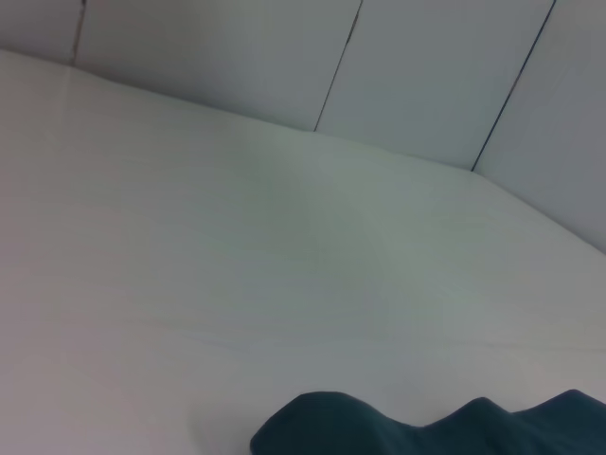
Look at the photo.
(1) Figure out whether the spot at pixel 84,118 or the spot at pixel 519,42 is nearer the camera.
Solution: In the depth comparison of the spot at pixel 519,42 and the spot at pixel 84,118, the closer one is the spot at pixel 84,118.
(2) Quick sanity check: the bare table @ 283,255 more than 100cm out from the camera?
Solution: No
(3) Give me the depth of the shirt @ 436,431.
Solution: Seen from the camera, the shirt @ 436,431 lies at a depth of 34.2cm.
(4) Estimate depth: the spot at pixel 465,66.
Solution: The spot at pixel 465,66 sits 105.9cm from the camera.
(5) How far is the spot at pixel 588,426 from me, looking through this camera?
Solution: By my estimate, the spot at pixel 588,426 is 41.0cm from the camera.
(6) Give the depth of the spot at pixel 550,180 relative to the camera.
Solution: The camera sees the spot at pixel 550,180 at a depth of 104.5cm.
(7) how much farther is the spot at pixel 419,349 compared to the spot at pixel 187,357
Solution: The depth gap between the spot at pixel 187,357 and the farther spot at pixel 419,349 is 10.4cm.
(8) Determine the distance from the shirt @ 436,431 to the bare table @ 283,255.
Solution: From the shirt @ 436,431 to the bare table @ 283,255 it is 20.9cm.
